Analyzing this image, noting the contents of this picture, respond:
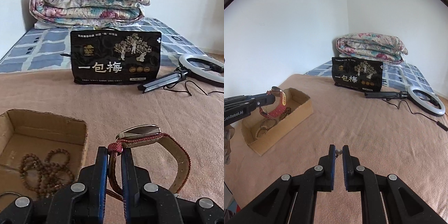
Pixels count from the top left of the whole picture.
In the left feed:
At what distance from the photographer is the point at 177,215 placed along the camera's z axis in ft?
0.20

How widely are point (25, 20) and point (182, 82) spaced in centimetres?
98.1

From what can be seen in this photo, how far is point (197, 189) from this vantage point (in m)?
0.26

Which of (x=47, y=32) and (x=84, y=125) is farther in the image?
(x=47, y=32)

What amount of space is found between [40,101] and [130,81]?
0.25 metres

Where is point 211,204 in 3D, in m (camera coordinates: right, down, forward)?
(0.045, 0.042, 0.064)

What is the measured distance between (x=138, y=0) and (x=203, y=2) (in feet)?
3.26

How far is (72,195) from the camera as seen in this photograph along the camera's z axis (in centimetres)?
7.4

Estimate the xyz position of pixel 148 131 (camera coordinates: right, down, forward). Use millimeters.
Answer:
(26, 13, 122)

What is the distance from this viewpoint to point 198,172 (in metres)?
0.29

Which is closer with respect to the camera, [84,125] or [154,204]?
[154,204]

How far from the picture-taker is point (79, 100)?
1.408 feet

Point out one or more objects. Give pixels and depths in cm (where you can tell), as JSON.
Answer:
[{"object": "ring light", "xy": [207, 68]}, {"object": "open cardboard box", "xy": [42, 124], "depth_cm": 30.6}, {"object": "pink-brown blanket", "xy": [200, 144], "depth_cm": 34.0}, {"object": "wristwatch", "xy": [143, 133], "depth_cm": 12.1}, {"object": "folded floral quilt", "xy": [89, 2], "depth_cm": 92.3}, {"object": "black snack bag", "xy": [116, 57], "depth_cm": 44.8}]

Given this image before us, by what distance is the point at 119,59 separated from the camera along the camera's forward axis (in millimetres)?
450

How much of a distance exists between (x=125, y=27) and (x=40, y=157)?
39.33 inches

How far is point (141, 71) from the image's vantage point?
0.47m

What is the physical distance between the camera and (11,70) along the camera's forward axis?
1.834 ft

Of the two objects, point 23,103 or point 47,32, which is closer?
point 23,103
